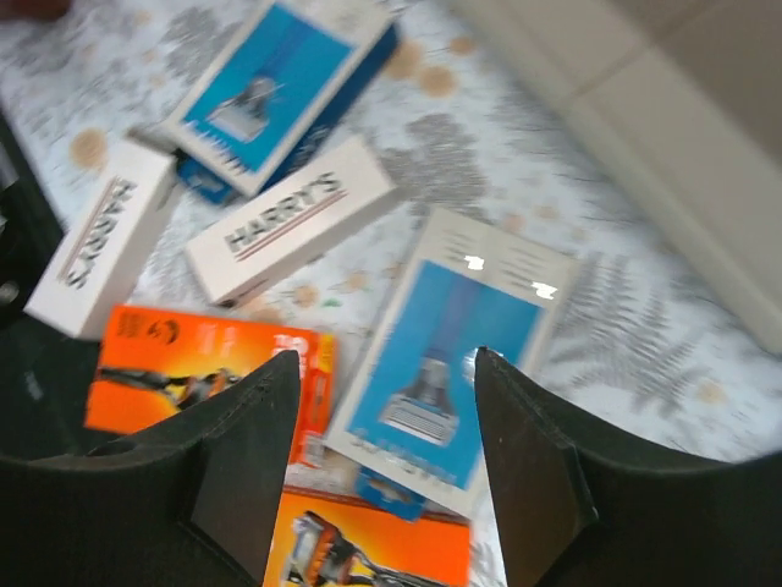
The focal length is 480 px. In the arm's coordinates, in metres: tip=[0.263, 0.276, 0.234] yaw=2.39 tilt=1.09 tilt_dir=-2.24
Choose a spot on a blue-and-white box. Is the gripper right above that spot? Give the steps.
Blue-and-white box: at (259, 113)
Where the gripper would land: (432, 383)
Gap right in the picture ≈ -0.135 m
Gap up in the picture ≈ 0.213 m
Picture right, in the arm's axes = (cos(yaw), sin(yaw)) = (cos(2.39), sin(2.39)) = (-0.731, 0.683)
Picture up, in the arm's axes = (-sin(yaw), cos(yaw)) = (-0.683, -0.731)
Move = gap right × picture right + gap up × picture up = -0.135 × (-0.731, 0.683) + 0.213 × (-0.683, -0.731) = (-0.047, -0.248) m
Target = tip + move = (0.263, 0.276) + (-0.047, -0.248) = (0.216, 0.028) m
Distance to move = √((-0.047)² + (-0.248)²) = 0.252 m
Lined up (within 0.02 m)? 0.252 ≥ 0.02, so no
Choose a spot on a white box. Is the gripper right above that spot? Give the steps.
White box: at (93, 269)
Where the gripper would land: (432, 383)
Gap right in the picture ≈ -0.271 m
Gap up in the picture ≈ 0.091 m
Picture right, in the arm's axes = (cos(yaw), sin(yaw)) = (cos(2.39), sin(2.39)) = (-0.731, 0.683)
Picture up, in the arm's axes = (-sin(yaw), cos(yaw)) = (-0.683, -0.731)
Move = gap right × picture right + gap up × picture up = -0.271 × (-0.731, 0.683) + 0.091 × (-0.683, -0.731) = (0.136, -0.252) m
Target = tip + move = (0.263, 0.276) + (0.136, -0.252) = (0.399, 0.024) m
Distance to move = √(0.136² + (-0.252)²) = 0.286 m
Lined up (within 0.02 m)? 0.286 ≥ 0.02, so no
